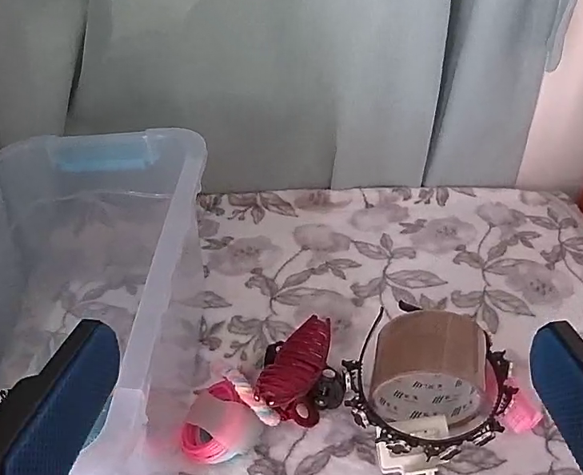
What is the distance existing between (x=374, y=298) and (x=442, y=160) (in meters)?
0.195

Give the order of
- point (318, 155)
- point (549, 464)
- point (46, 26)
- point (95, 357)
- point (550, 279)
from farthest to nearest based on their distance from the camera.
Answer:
point (318, 155)
point (550, 279)
point (46, 26)
point (549, 464)
point (95, 357)

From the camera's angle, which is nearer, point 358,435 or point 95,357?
point 95,357

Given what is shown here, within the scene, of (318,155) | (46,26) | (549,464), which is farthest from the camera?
(318,155)

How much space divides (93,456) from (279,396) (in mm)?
149

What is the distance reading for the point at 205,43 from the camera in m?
0.429

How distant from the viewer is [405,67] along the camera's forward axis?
453 millimetres

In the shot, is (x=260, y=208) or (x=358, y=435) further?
(x=260, y=208)

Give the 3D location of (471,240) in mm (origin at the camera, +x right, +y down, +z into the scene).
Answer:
(198, 6, 520)

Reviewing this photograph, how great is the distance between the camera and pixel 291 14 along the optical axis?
42.2cm

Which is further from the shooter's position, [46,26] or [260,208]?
[260,208]

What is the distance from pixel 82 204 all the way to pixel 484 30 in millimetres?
427

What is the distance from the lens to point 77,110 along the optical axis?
485 millimetres

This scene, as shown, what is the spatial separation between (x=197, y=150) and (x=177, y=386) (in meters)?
0.181

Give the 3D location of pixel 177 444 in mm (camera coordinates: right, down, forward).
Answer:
(-86, 155, 338)

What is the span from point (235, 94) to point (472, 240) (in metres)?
0.299

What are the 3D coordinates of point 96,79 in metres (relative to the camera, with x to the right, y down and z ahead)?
(-0.201, -0.155, 0.455)

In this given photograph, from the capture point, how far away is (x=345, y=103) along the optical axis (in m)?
0.490

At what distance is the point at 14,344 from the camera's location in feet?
1.411

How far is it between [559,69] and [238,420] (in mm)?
505

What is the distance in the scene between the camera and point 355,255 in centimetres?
51.3

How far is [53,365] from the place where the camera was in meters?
0.090

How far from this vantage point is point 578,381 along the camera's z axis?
84mm
